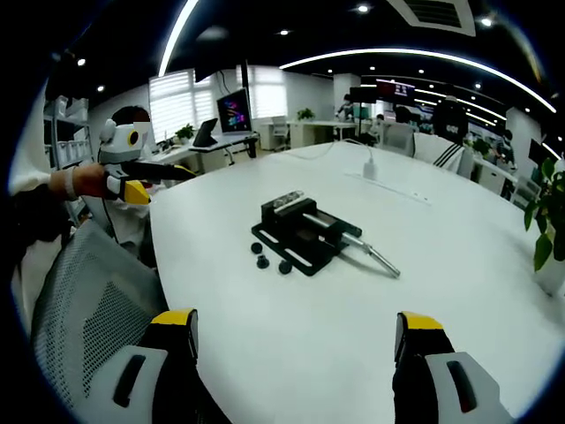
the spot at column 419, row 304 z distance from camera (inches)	7.2
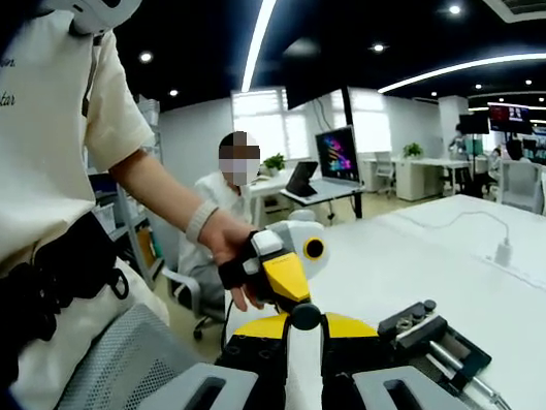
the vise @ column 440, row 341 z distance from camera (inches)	6.9
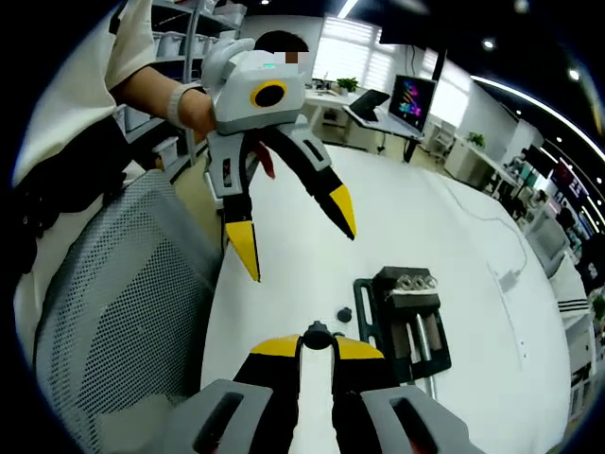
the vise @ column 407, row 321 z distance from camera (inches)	8.5
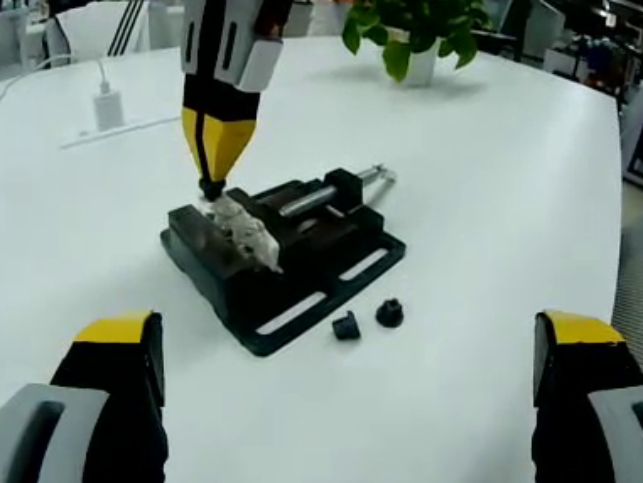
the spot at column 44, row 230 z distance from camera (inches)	10.2
